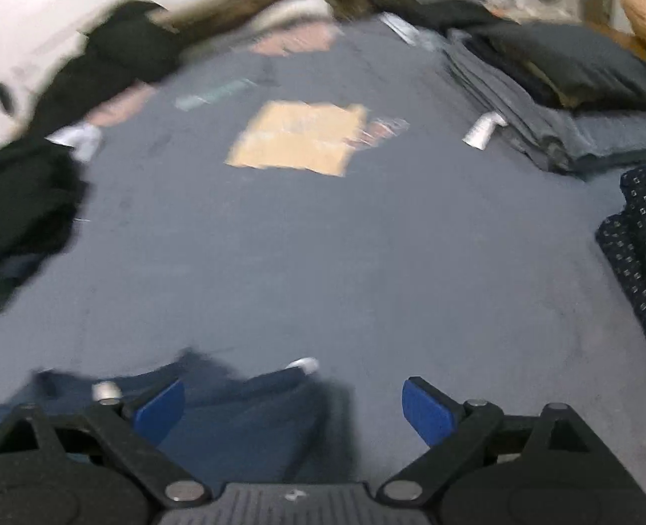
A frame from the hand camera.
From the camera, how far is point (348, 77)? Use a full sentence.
Measured from the camera, point (348, 77) is 655 millimeters away.

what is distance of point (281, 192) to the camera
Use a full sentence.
From where the picture was taken, point (281, 192) is about 465 millimeters away.

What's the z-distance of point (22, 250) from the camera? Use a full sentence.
Point (22, 250) is at a depth of 476 millimeters.

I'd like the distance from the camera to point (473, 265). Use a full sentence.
Point (473, 265) sits 331 millimeters from the camera.

